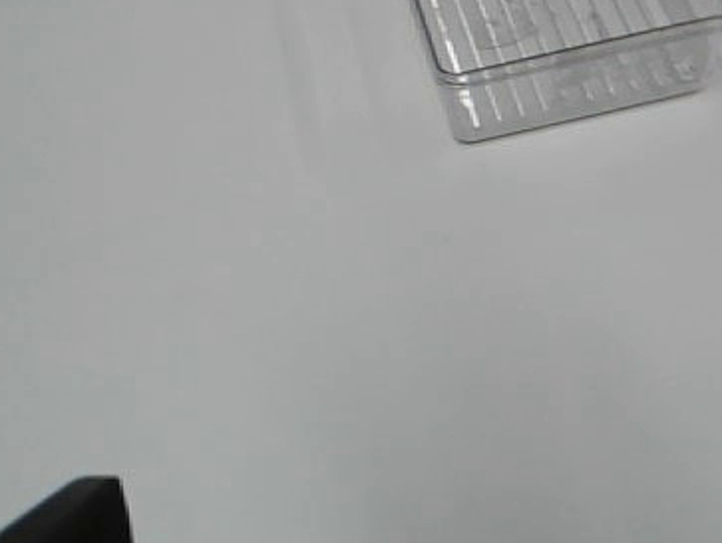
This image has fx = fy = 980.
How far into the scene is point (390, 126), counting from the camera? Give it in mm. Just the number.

462

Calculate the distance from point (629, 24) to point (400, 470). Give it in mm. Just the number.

253

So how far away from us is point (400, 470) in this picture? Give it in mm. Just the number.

367

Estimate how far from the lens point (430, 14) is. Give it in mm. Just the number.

498

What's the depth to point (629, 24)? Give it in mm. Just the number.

476

